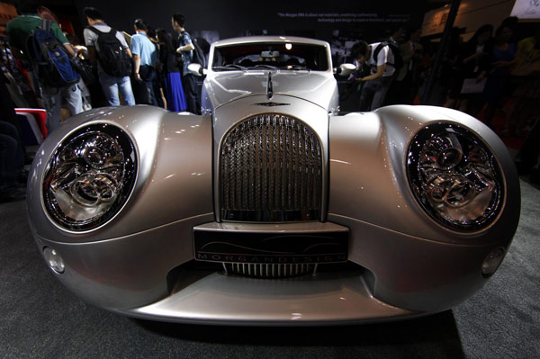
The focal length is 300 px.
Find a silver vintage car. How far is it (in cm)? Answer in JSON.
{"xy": [273, 199], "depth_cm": 107.4}
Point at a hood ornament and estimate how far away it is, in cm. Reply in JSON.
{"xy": [271, 104], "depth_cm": 122.2}
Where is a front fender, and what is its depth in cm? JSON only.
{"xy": [157, 173], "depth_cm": 103.4}
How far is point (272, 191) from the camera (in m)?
1.072
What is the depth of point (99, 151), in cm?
107.1
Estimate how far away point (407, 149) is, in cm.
106.3
